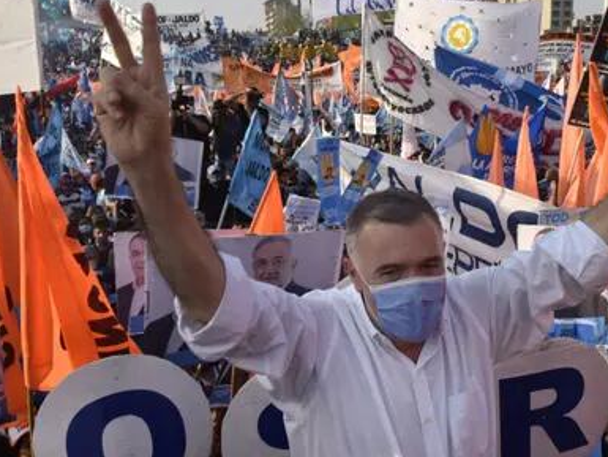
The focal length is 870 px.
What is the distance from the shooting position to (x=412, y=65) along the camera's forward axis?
7934 mm

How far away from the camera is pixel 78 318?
146 inches

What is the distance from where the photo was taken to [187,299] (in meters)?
1.57

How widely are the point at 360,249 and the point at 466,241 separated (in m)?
2.94

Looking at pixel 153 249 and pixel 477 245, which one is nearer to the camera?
pixel 153 249

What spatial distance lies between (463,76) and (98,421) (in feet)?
23.9

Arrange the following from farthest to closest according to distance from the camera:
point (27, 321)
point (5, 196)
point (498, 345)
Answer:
point (5, 196)
point (27, 321)
point (498, 345)

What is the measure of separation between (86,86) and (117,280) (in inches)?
541

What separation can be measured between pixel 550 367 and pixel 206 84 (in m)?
14.0

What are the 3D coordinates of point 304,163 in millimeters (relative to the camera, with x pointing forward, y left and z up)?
(10299, -3, 768)

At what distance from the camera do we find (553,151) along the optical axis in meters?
9.38

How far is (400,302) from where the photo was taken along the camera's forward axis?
1765 mm

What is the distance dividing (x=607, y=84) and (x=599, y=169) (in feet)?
5.90

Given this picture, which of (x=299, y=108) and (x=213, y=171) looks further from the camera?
(x=299, y=108)

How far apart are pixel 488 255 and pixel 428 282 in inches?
115

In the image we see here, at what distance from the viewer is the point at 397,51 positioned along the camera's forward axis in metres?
7.96

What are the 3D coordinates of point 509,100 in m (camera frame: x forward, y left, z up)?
(9.39, -2.26, 1.41)

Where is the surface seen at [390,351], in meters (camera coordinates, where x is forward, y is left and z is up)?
(1.80, -0.18, -0.26)

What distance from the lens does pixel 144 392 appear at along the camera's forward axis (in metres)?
3.04

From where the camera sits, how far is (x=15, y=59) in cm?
555

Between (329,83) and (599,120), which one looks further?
(329,83)

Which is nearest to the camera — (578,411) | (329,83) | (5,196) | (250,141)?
(578,411)

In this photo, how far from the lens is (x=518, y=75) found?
10036 millimetres
